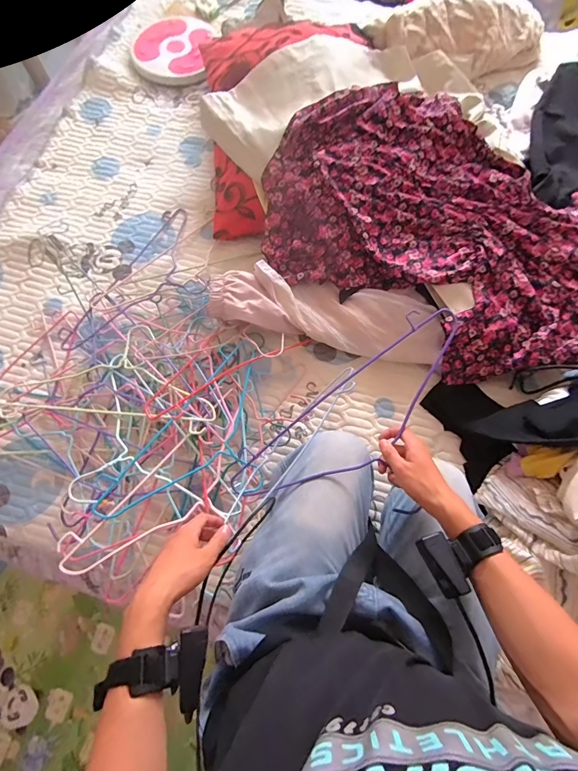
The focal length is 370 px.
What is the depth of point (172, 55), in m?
1.093
